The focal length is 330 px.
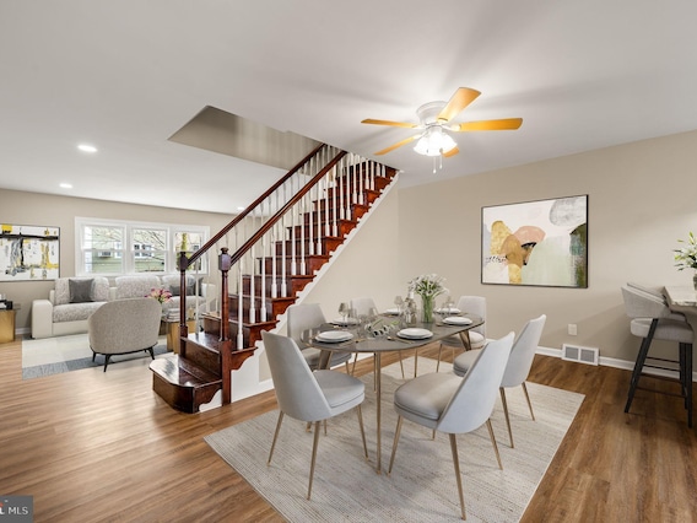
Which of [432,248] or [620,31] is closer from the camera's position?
[620,31]

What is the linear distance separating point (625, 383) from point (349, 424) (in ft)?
9.18

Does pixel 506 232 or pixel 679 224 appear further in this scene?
pixel 506 232

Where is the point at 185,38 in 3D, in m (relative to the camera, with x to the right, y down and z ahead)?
(-0.93, -1.28, 1.89)

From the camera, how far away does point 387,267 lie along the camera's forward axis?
15.2 feet

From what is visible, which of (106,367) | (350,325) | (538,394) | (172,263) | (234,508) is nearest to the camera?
(234,508)

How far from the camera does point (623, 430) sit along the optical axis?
2431 millimetres

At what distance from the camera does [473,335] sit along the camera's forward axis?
3.29 metres

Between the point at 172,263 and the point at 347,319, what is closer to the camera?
the point at 347,319

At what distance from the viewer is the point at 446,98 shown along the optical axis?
257 centimetres

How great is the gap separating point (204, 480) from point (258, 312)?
62.4 inches

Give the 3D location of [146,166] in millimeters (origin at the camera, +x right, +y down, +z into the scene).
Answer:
(-2653, -1249, 4309)

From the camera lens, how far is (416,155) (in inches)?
158

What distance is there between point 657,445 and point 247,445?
2711 millimetres

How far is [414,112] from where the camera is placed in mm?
2828

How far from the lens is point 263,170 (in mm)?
4640

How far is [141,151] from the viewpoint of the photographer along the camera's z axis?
375 centimetres

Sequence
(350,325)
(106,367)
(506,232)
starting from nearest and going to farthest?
1. (350,325)
2. (106,367)
3. (506,232)

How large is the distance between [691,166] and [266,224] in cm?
419

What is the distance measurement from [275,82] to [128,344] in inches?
132

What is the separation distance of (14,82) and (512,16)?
3.28 m

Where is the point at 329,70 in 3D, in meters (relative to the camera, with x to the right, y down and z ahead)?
(-0.13, -1.27, 2.22)

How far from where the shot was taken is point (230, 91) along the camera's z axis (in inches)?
97.2
